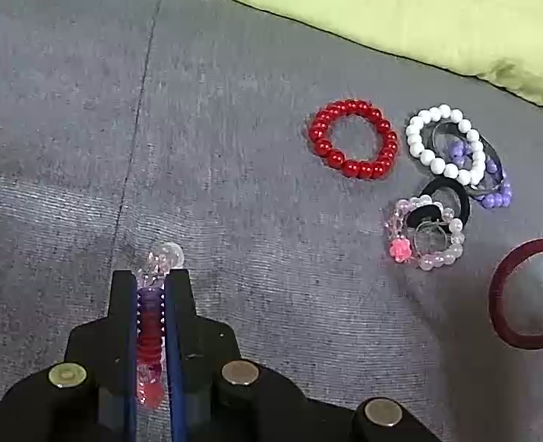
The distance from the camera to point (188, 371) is 8 centimeters.
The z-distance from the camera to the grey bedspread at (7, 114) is 18 centimeters.
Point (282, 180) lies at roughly 23 centimeters from the camera.
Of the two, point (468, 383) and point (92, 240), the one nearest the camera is point (92, 240).
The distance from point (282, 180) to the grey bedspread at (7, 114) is 14 centimeters.
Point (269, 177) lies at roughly 23 centimeters from the camera.
